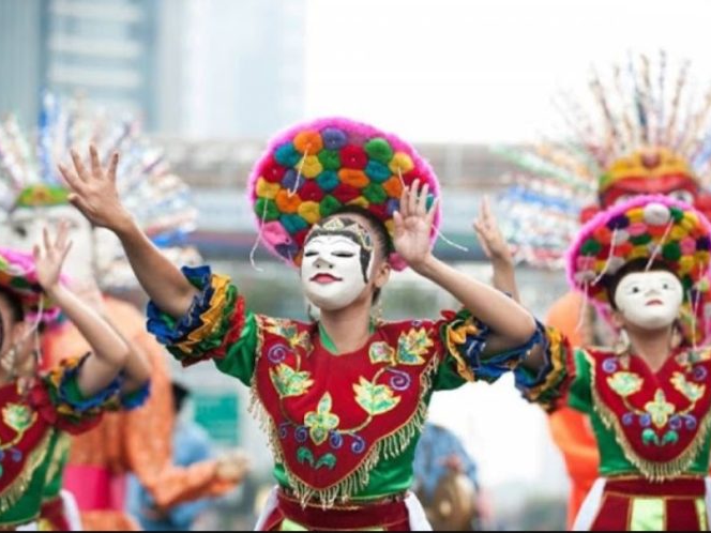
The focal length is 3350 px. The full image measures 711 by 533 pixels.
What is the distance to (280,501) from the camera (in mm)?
9010

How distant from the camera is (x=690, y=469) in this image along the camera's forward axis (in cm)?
1059

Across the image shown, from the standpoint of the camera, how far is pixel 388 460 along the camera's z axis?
28.7ft

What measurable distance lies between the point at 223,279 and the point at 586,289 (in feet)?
9.20

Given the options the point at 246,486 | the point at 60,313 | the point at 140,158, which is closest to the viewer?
the point at 60,313

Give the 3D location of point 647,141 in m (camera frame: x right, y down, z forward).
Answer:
(1.21, -0.52, 13.92)

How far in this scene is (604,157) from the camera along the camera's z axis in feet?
46.1

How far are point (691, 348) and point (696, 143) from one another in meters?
2.85

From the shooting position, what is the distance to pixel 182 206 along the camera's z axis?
15.3m

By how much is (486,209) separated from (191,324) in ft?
3.02

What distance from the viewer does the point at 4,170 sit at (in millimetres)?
15325

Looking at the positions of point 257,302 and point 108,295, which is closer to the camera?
point 108,295

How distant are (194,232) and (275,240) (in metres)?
13.7

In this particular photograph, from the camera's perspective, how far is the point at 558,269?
14.1 meters

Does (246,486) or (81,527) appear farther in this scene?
(246,486)

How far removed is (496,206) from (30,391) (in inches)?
305

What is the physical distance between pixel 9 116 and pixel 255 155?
8975 mm

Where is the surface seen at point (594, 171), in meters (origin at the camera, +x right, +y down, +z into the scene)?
(1.01, -0.40, 14.16)

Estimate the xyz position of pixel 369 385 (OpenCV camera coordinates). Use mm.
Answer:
(38, 313, 8797)

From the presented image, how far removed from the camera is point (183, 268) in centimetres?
871

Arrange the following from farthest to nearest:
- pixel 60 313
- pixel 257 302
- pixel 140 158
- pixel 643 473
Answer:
pixel 257 302 > pixel 140 158 > pixel 60 313 > pixel 643 473

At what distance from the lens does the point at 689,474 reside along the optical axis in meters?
10.6
